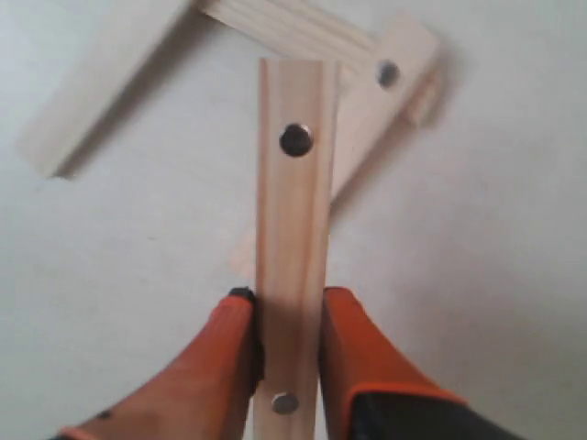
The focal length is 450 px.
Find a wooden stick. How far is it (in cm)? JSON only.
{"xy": [298, 91], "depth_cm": 8.6}
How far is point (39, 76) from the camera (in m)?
0.164
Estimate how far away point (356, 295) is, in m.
0.176
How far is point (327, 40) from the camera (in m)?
0.153
